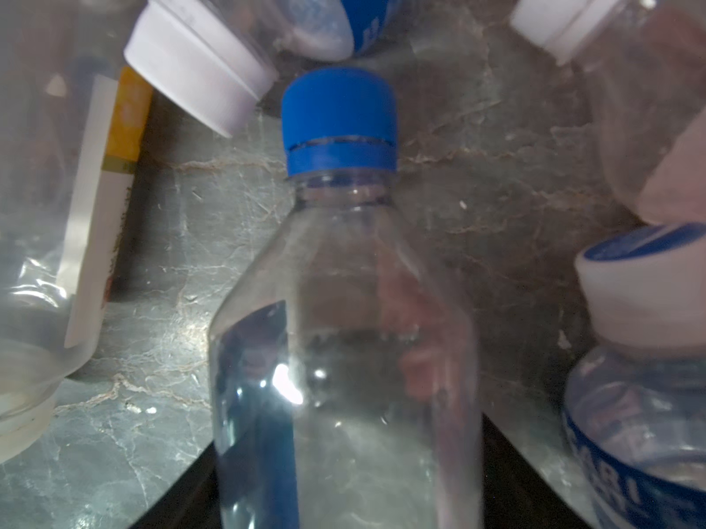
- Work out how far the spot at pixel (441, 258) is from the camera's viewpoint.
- Around 114 mm
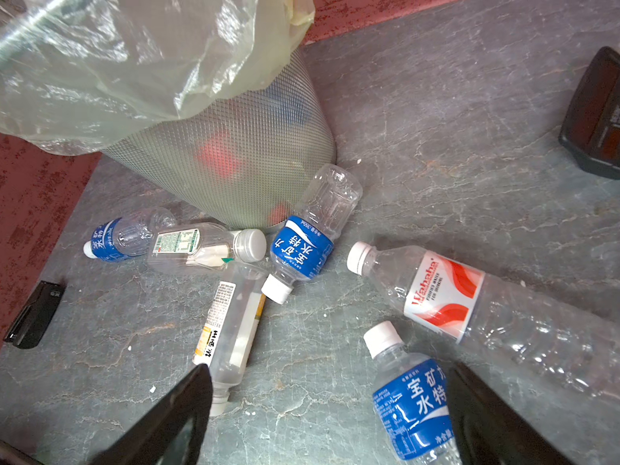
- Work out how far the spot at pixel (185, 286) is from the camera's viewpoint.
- Around 419 mm
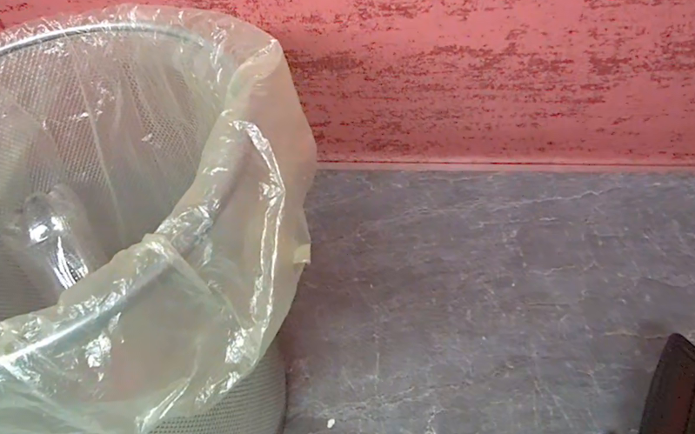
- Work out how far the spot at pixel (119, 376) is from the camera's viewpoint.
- Around 249 mm
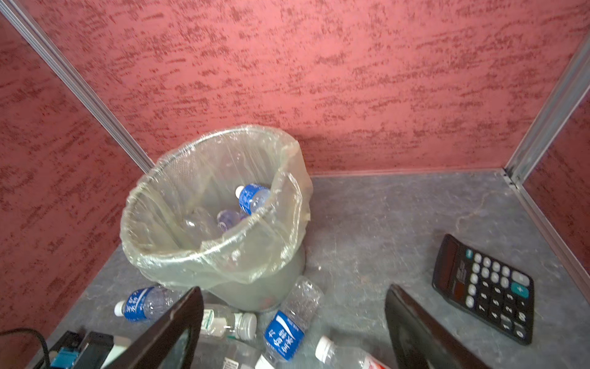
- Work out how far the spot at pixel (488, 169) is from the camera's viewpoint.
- Around 571 mm
